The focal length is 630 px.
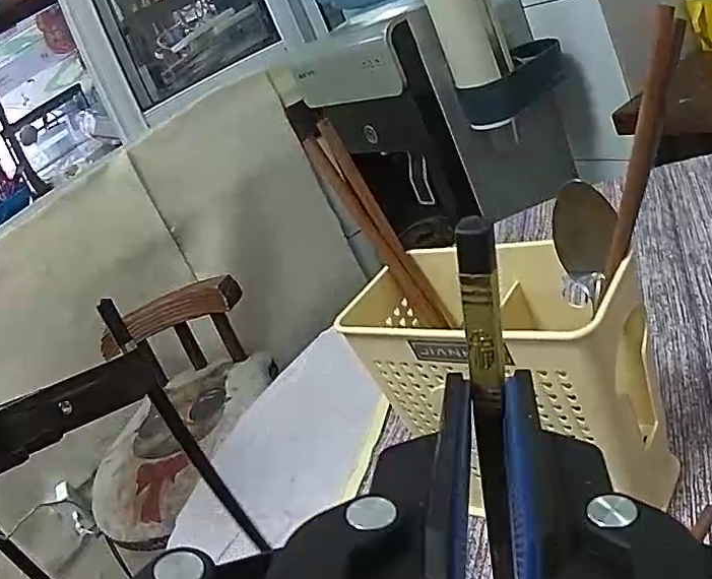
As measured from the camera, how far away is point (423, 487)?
0.089 metres

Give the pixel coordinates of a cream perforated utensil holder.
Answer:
[546,377]

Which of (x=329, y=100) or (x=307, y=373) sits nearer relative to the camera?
(x=307, y=373)

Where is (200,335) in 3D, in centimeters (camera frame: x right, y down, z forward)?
(-25.8, 7.8, 101.0)

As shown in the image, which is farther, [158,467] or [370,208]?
[158,467]

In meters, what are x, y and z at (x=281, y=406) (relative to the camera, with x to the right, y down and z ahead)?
(-0.071, 0.108, 0.572)

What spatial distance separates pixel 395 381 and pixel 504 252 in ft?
0.280

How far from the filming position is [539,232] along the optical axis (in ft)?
2.060

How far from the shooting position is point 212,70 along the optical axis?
111.5 centimetres

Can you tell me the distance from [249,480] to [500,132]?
0.642m

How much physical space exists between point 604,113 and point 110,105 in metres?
0.846

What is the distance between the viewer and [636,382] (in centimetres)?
27.6

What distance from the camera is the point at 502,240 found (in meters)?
0.648

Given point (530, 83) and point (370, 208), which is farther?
point (530, 83)

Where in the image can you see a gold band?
(480, 306)

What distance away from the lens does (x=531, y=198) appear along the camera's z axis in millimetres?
1027

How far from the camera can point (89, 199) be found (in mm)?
981

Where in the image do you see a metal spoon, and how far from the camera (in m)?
[582,230], 0.264 m

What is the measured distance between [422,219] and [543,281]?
32.57 inches

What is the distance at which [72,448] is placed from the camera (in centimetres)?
103.0
